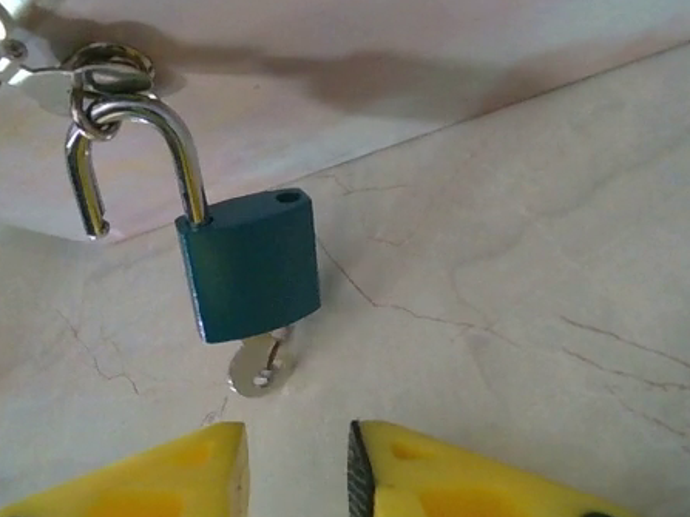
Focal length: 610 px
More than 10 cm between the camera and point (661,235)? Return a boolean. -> False
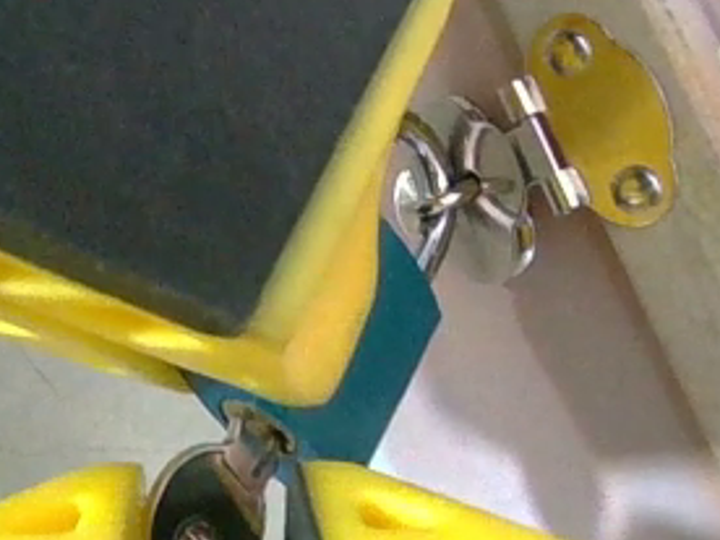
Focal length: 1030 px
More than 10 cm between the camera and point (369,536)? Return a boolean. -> False
